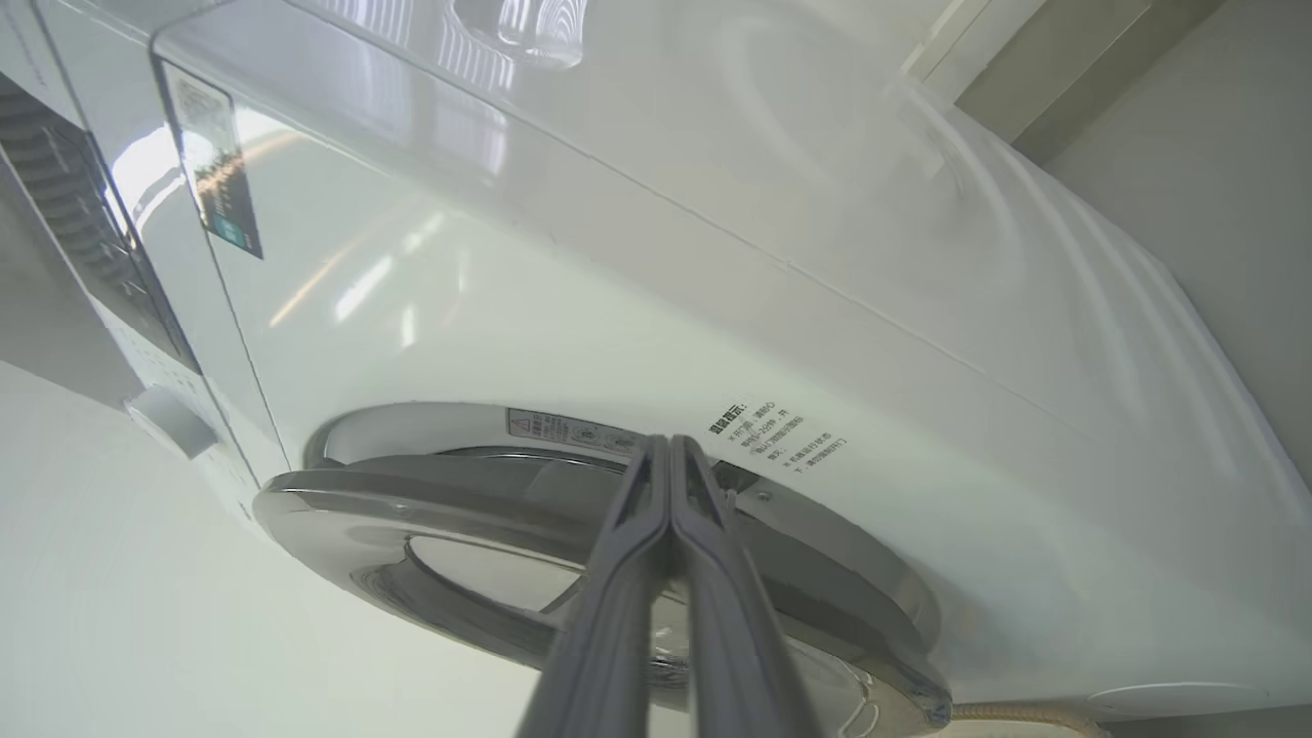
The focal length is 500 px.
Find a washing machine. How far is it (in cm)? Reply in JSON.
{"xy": [503, 234], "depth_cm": 12.2}
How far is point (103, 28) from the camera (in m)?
0.114
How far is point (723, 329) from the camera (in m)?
0.141
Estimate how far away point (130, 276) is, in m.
0.194
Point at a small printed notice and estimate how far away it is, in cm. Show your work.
Position in the image: (785, 439)
Edges: (723, 411), (828, 458)
Apparent size = sqrt((828 - 723)^2 + (458 - 411)^2) = 115 px
Physical size ≈ 3.9 cm
Depth = focal length * physical size / apparent size = 500 * 3.9 / 115 = 17.0 cm
